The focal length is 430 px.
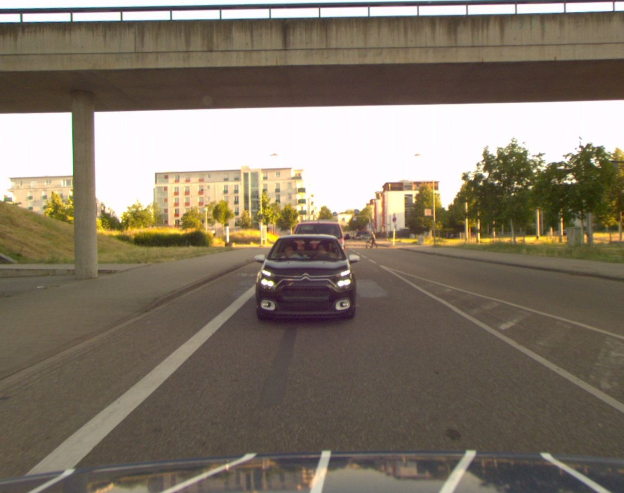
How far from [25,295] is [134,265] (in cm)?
738

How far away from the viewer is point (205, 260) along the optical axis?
21.3 metres

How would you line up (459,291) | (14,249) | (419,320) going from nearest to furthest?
(419,320) < (459,291) < (14,249)

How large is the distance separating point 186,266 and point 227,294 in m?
7.27

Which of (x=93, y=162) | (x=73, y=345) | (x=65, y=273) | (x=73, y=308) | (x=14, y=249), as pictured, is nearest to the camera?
(x=73, y=345)

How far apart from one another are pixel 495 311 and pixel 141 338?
258 inches

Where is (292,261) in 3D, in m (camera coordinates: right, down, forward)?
(-0.39, 0.31, 8.75)

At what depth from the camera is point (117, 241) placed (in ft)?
110

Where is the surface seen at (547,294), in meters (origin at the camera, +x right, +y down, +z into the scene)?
(6.10, 1.22, 10.87)

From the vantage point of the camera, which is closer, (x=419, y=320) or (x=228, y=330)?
(x=228, y=330)

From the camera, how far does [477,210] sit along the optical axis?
32.6 meters

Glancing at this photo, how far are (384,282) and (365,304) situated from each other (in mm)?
3863

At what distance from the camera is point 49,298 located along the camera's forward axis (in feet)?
33.3

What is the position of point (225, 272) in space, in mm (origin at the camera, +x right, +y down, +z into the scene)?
(-3075, 923, 15397)

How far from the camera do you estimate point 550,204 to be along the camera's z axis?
2301 cm

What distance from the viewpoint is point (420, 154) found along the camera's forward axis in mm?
38916

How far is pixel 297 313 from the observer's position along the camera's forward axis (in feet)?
21.7

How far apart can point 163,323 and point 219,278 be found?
625 cm

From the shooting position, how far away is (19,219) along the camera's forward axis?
2571 centimetres

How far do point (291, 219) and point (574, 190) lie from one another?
135 feet

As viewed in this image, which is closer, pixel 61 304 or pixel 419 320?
pixel 419 320

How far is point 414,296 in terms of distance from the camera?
1052 centimetres

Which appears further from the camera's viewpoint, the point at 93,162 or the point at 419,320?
the point at 93,162
